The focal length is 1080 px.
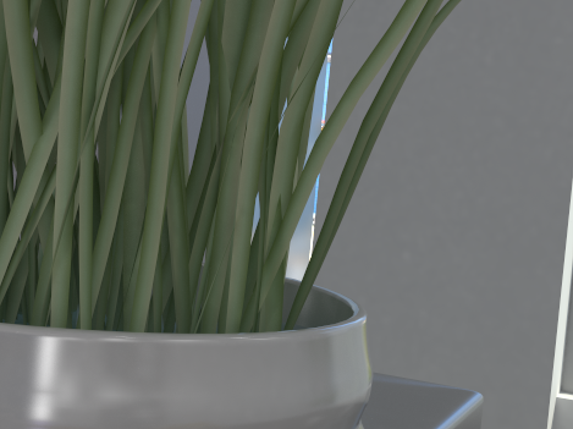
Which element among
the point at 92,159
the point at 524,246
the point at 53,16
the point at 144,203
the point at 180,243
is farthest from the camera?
the point at 524,246

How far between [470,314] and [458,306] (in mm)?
42

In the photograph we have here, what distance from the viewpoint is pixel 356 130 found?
10.9 feet

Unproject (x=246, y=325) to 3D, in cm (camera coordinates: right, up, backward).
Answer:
(-1, -2, -23)

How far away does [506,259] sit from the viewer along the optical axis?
318 centimetres

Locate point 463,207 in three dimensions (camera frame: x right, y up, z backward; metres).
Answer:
(0.52, 0.02, -3.22)

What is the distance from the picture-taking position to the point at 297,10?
0.21 metres

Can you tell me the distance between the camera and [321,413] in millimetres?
214

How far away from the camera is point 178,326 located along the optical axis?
22 cm

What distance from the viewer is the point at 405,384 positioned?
1136 millimetres

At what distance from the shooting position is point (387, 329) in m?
3.30

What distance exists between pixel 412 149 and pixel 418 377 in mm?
677

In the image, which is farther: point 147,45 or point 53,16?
point 53,16

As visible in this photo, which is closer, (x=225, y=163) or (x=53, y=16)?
(x=225, y=163)

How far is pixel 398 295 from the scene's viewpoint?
10.8ft

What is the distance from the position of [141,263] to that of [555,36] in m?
3.06

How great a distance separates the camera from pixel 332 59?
11.0ft

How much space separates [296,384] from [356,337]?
0.09 ft

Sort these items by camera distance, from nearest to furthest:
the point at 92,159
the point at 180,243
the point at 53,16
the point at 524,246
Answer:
the point at 92,159
the point at 180,243
the point at 53,16
the point at 524,246

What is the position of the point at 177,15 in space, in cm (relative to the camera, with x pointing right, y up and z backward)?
(-2, 4, -20)

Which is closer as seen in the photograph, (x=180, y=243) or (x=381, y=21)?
(x=180, y=243)

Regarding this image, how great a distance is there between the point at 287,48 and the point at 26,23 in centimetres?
7

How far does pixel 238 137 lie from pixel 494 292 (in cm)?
304
